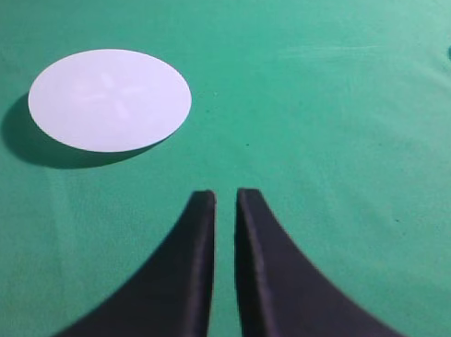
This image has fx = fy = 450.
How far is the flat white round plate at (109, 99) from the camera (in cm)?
32.6
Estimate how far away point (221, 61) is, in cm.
39.1
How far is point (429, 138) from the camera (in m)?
0.32
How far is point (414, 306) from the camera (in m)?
0.23
